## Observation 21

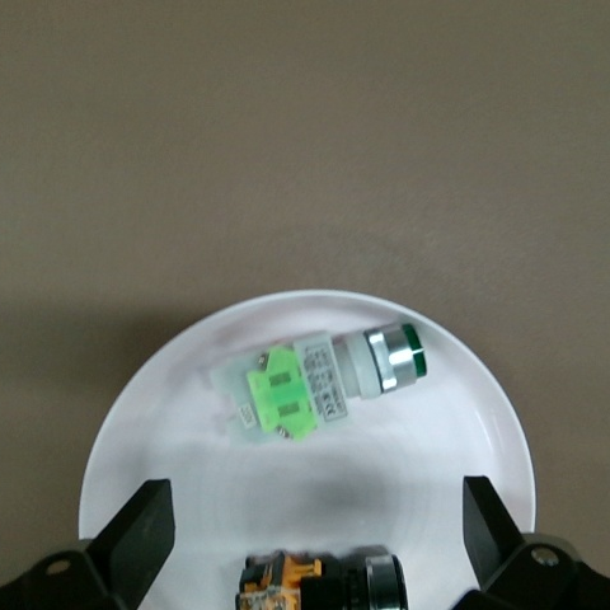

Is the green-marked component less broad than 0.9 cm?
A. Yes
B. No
B. No
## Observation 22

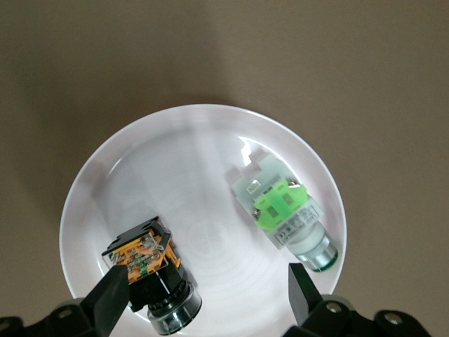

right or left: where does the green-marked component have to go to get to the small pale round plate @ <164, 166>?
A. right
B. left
B. left
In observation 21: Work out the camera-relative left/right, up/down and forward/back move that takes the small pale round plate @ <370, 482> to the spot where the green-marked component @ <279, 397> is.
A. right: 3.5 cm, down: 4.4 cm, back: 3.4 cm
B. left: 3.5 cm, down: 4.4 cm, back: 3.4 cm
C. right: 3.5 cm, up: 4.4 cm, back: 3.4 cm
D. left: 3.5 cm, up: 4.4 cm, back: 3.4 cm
D. left: 3.5 cm, up: 4.4 cm, back: 3.4 cm
